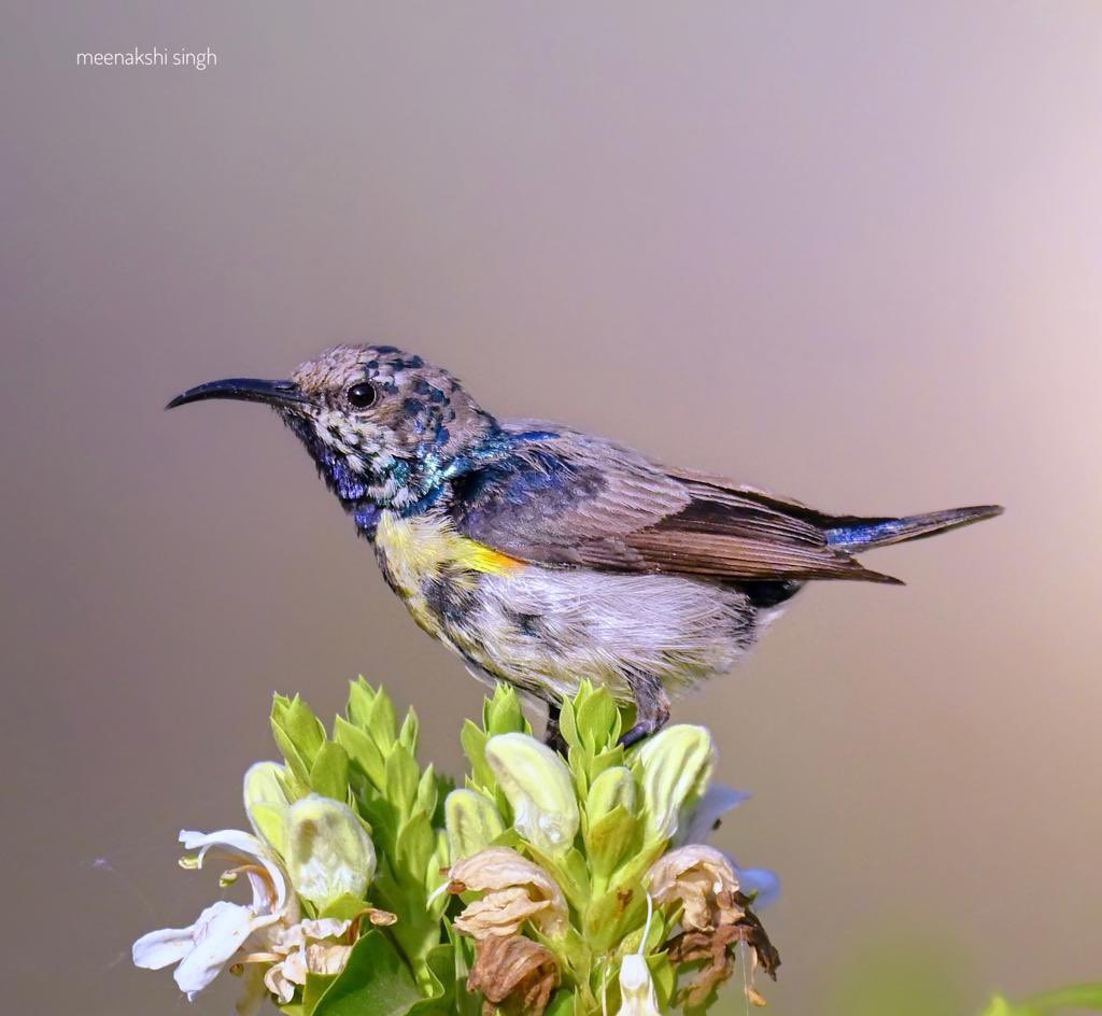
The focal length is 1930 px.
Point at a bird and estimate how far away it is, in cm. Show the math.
Pixel: (556, 537)
Edges: (173, 405), (901, 583)
Size in pixels = sqrt((901 - 173)**2 + (583 - 405)**2) = 749 px
Physical size ~ 8.8 cm
Distance from the camera = focal length * physical size / size in pixels = 1930 * 8.8 / 749 = 22.7 cm
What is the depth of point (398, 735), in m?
0.193
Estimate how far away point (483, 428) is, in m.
0.231
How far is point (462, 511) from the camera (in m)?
0.226
